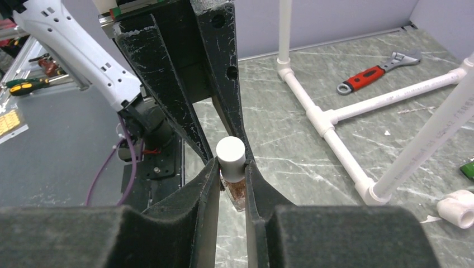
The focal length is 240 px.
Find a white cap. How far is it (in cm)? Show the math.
Location: (231, 147)
Edge pixels: (218, 159), (245, 159)
Span in the image = 245 - 218 = 27 px
Physical span ≈ 1.4 cm
Depth = focal length · physical span / span in the image = 240 · 1.4 / 27 = 12.4 cm
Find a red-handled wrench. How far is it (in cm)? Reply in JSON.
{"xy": [400, 58], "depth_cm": 61.6}
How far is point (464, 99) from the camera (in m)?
0.21
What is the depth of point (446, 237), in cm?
38.1
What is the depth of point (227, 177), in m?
0.15
